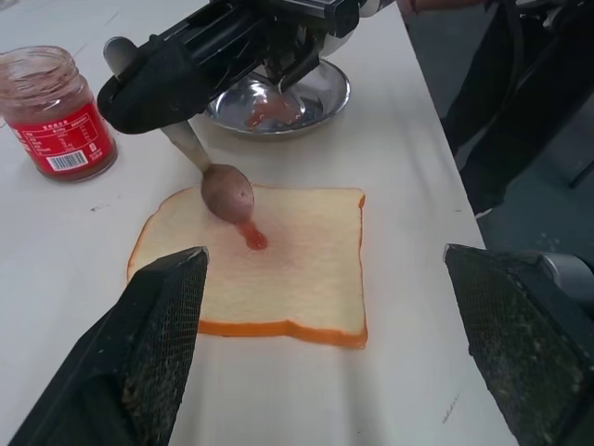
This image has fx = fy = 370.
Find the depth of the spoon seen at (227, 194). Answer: 21.8cm
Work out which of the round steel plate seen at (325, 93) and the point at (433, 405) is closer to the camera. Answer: The point at (433, 405)
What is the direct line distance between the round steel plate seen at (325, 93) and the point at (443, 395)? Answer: 26.0cm
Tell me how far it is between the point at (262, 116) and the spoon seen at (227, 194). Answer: 13.3cm
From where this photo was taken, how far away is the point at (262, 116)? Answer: 32.5cm
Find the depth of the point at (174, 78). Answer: 15.2cm
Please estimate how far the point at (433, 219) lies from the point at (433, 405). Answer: 12.0cm
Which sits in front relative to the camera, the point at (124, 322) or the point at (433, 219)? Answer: The point at (124, 322)
